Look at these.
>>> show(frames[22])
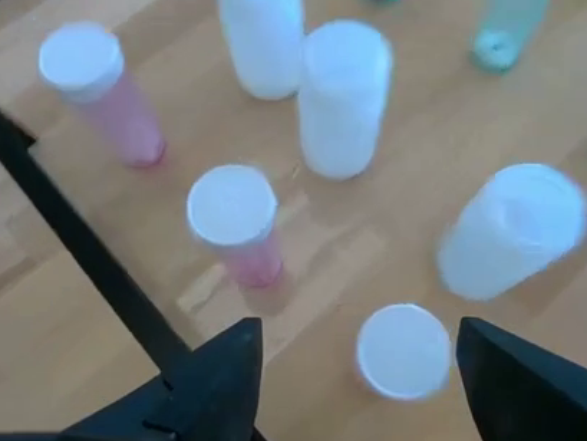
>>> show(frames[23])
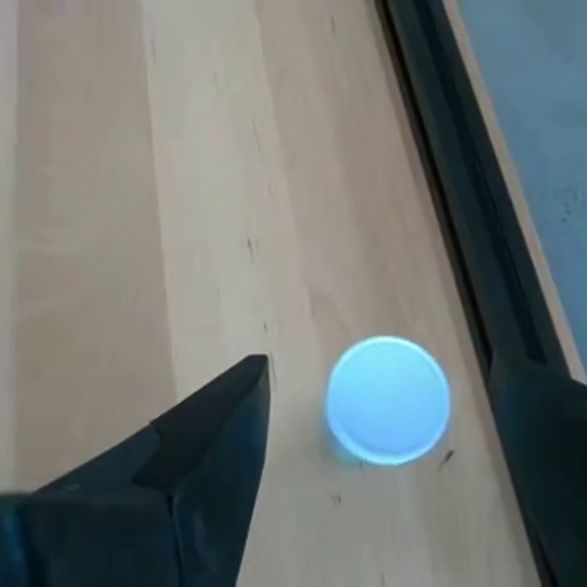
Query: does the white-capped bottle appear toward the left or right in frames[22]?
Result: right
